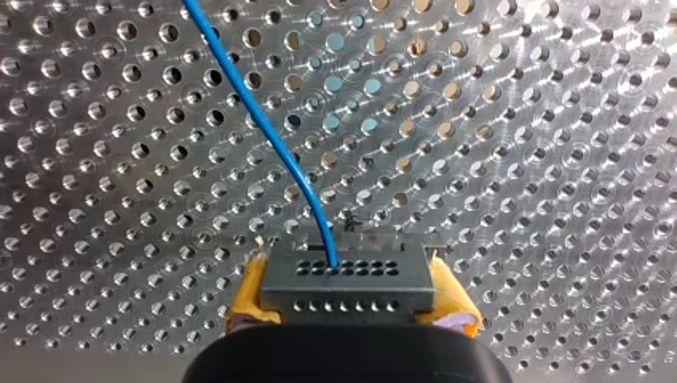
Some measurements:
What is the depth value of pixel column 75, row 227? [centimeters] A rough figure will do. Answer in a sentence. Answer: The distance from the camera to pixel column 75, row 227 is 27 cm.
What depth would a depth sensor at the camera report for pixel column 476, row 48? [centimeters] A rough figure will do. Answer in a sentence. Answer: The camera sees pixel column 476, row 48 at a depth of 24 cm.
I'd like the distance from the camera to pixel column 99, row 150. [centimeters] A rough figure will do. Answer in a sentence. Answer: The camera sees pixel column 99, row 150 at a depth of 26 cm.
